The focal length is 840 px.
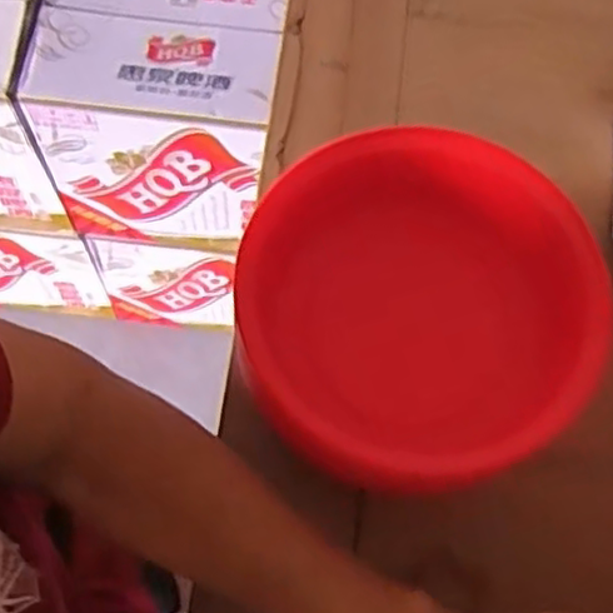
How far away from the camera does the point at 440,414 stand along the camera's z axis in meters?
0.420

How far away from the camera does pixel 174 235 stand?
1085 millimetres

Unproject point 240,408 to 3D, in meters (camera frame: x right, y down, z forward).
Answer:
(-0.034, 0.053, 0.436)

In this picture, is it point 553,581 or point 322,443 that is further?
point 553,581

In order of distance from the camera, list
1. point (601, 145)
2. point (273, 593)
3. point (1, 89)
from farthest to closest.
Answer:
point (1, 89) → point (601, 145) → point (273, 593)

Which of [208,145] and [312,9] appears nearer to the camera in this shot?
[312,9]

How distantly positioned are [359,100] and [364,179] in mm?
156

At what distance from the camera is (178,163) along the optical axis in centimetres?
92.0

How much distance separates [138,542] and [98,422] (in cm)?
5.7

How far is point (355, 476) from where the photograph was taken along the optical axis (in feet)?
1.226

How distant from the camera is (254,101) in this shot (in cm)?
84.3

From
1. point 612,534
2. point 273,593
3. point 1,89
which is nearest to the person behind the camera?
point 273,593

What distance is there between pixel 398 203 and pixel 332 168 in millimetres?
39

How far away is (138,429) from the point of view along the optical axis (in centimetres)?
35.3

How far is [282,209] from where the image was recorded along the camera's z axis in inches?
15.78

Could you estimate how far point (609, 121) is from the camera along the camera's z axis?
1.815 ft

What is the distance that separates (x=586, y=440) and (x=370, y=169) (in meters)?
0.187

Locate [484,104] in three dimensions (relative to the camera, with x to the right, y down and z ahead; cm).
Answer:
(11.5, -13.0, 55.2)

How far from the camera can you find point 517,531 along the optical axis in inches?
17.48

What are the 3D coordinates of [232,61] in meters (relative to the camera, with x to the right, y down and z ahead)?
(-0.076, -0.248, 0.861)

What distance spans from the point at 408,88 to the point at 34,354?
0.320m

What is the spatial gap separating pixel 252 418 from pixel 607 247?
24.1 centimetres

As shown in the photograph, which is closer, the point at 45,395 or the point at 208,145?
the point at 45,395
